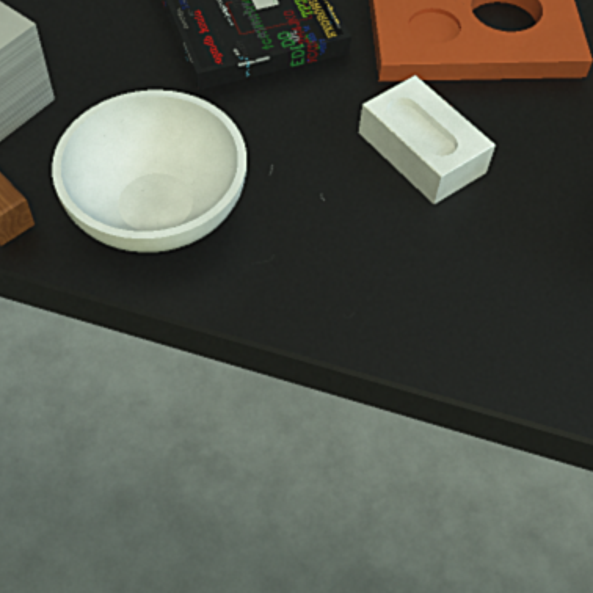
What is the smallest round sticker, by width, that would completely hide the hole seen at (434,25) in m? 0.031 metres
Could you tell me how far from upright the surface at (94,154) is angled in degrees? 38 degrees
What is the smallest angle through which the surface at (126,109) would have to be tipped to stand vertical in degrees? 9 degrees
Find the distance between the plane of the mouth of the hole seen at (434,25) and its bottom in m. 0.003 metres
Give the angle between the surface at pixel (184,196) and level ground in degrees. 2 degrees
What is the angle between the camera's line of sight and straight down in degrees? 33 degrees
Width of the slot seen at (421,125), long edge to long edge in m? 0.018 metres
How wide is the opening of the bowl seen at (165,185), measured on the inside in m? 0.091 metres
